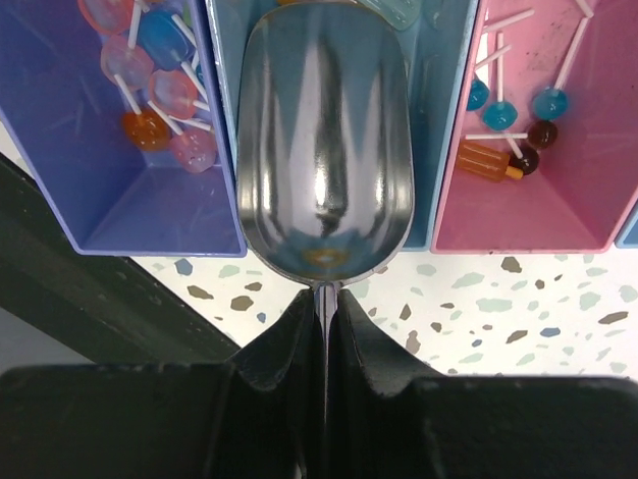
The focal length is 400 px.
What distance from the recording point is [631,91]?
0.145 meters

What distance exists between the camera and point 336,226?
0.129 metres

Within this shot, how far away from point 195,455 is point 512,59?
7.91 inches

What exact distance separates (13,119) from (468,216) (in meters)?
0.175

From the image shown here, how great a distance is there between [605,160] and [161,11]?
0.190m

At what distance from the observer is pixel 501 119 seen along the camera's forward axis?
7.29 inches

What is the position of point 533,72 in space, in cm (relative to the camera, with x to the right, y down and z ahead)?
(9.8, -7.6, 18.0)

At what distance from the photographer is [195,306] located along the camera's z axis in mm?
298

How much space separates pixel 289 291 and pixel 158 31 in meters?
0.177

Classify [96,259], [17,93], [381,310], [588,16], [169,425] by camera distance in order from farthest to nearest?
[381,310]
[96,259]
[588,16]
[17,93]
[169,425]

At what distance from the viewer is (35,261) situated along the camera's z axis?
0.265m

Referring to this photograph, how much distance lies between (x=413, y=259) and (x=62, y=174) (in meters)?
0.197

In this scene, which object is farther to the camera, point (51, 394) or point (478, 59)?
point (478, 59)

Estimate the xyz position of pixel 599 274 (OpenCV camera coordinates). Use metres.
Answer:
(0.193, 0.024, 0.268)

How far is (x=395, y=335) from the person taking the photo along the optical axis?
31.5 centimetres

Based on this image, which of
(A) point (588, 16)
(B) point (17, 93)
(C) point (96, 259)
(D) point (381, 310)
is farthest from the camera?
(D) point (381, 310)

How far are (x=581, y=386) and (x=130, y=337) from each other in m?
0.334

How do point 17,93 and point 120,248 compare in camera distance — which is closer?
point 17,93

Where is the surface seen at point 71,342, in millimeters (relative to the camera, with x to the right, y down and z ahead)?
(-196, 82, 318)

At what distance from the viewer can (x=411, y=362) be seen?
0.259 feet

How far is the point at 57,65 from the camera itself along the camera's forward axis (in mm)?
156

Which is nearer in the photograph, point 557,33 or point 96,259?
point 557,33

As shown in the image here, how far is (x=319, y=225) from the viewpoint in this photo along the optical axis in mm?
129
